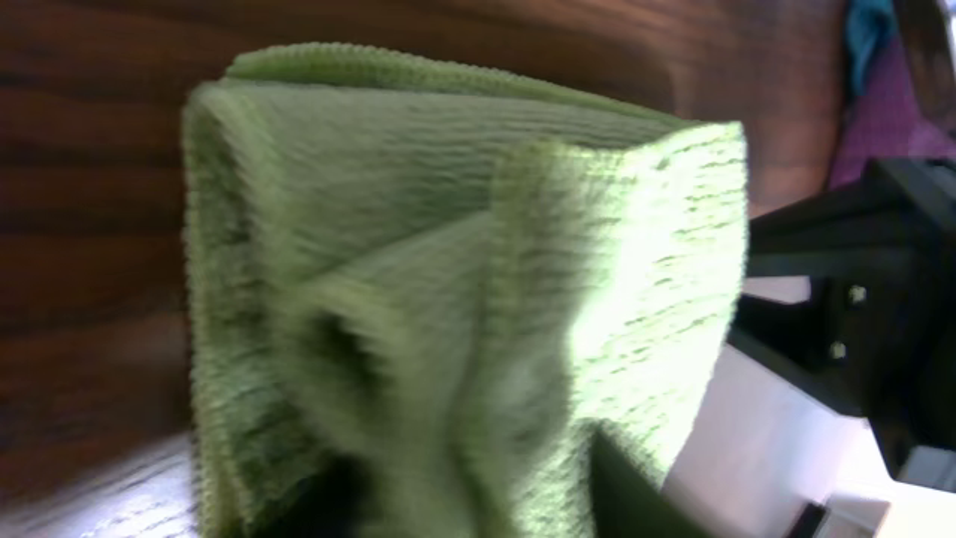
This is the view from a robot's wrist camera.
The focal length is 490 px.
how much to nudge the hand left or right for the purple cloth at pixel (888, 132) Right: 25.2 cm.
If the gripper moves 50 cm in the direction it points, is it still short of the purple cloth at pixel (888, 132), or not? No.
